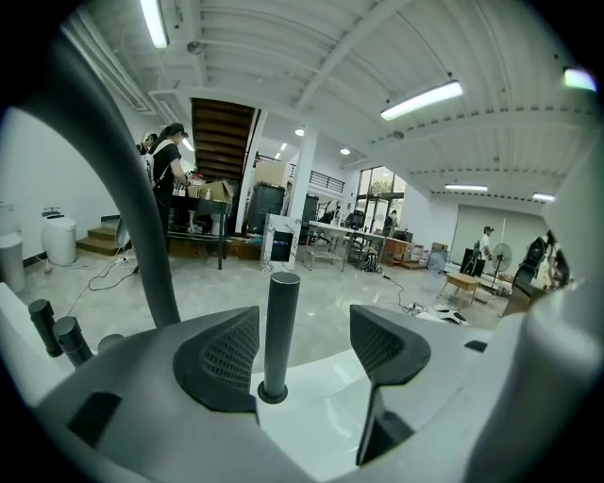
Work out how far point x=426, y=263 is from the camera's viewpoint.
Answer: 4154 millimetres
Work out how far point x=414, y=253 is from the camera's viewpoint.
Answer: 4402 millimetres
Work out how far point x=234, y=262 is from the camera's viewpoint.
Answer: 2018 millimetres
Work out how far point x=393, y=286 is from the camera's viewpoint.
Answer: 2209 millimetres
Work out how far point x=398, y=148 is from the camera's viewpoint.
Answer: 2644 millimetres
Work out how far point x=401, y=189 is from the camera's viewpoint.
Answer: 5198 millimetres
